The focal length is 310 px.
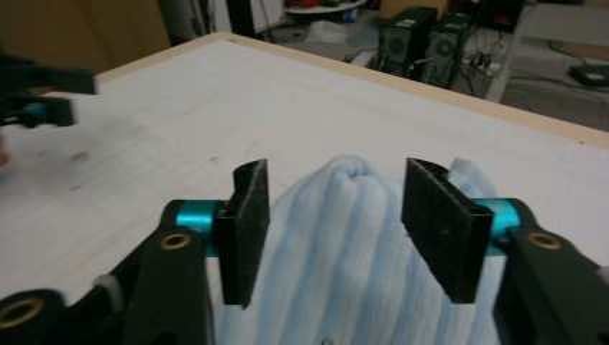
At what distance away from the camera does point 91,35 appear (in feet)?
4.698

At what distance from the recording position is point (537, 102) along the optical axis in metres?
1.592

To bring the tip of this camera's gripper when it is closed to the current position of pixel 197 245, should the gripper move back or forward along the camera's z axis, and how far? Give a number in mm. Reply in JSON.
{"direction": "back", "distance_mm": 49}

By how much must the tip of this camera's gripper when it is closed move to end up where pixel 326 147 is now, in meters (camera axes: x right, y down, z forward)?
(0.016, -0.033, 0.223)

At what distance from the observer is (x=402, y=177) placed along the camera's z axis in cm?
29.5

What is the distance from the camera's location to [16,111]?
0.239m

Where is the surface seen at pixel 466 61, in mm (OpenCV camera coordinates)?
(980, -672, 1879)

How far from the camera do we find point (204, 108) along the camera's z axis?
41.6 centimetres

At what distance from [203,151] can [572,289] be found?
1.091 feet

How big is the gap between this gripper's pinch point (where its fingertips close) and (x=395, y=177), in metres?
0.199

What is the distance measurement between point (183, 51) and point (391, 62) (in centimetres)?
124.3

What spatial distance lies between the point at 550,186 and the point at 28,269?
0.440 meters

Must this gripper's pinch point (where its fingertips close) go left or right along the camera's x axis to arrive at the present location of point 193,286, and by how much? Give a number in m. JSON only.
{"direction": "left", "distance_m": 0.027}

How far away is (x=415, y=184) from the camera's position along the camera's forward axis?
0.315 ft

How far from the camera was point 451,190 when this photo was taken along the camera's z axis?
8.0 centimetres

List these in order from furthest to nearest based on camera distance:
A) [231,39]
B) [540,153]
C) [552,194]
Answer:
1. [231,39]
2. [540,153]
3. [552,194]

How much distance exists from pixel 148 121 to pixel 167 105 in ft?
0.137

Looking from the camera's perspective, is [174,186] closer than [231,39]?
Yes

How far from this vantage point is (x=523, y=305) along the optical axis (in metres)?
0.062

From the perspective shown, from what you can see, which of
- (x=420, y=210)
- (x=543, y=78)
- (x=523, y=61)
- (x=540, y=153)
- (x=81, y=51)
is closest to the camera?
(x=420, y=210)

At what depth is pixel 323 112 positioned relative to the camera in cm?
39.0

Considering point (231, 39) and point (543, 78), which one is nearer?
point (231, 39)

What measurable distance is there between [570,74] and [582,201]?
207.0 centimetres

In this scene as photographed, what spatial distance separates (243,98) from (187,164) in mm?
145

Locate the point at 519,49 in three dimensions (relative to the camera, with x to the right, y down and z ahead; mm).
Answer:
(1461, -832, 2103)

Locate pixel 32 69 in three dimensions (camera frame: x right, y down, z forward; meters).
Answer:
(-0.249, -0.094, 0.284)

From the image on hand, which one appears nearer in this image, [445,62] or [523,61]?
[445,62]
